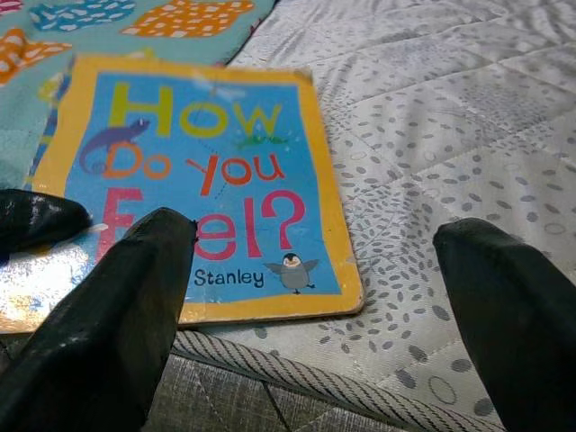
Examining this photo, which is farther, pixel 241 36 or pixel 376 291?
pixel 241 36

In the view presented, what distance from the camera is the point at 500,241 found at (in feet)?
0.252

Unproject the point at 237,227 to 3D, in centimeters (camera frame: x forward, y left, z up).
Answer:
(20.1, 2.7, -0.7)

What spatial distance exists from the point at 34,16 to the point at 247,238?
51.1cm

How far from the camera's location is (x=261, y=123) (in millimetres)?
261

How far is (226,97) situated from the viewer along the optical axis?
27.5cm

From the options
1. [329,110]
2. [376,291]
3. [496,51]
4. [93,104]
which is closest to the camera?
[376,291]

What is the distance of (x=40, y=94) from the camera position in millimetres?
329

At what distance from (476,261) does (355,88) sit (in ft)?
0.914

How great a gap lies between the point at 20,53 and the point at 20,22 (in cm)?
11.3

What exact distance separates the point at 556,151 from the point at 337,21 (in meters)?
0.315

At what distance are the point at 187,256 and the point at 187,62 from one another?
33.1cm

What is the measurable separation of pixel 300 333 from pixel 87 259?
0.107 meters

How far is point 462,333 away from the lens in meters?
0.089

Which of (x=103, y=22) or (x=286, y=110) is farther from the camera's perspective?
(x=103, y=22)

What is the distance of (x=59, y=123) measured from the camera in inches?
9.54

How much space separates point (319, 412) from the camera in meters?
0.143

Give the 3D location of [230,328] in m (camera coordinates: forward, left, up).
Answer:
(0.165, 0.025, -0.051)

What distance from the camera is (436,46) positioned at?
39.5 cm

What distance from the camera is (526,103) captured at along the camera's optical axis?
0.300 metres

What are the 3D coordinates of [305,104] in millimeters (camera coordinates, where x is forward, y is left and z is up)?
(282, -14, 84)

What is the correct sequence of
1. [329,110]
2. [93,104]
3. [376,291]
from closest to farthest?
[376,291], [93,104], [329,110]

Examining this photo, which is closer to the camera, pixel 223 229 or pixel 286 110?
pixel 223 229
